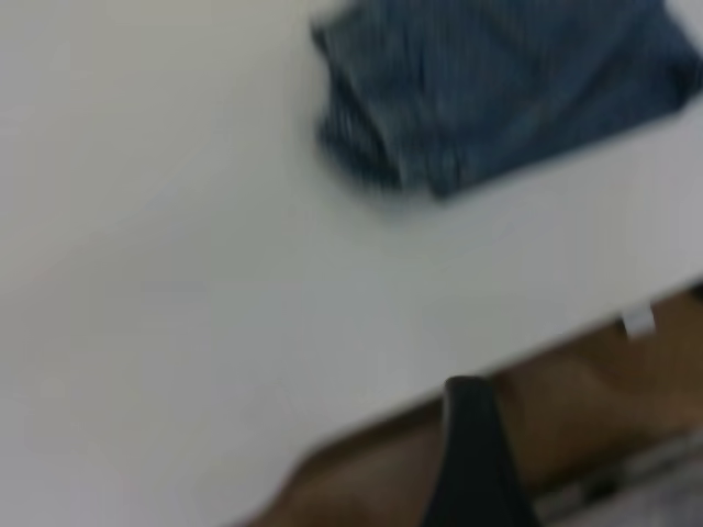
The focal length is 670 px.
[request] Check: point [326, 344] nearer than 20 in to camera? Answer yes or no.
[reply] Yes
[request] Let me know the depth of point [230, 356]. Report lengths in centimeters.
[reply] 41.6 cm
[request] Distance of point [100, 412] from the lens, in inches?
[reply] 15.9 in
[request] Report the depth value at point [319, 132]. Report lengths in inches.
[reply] 18.7 in
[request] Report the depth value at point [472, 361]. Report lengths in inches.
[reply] 16.3 in
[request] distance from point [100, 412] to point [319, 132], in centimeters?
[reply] 23.3 cm
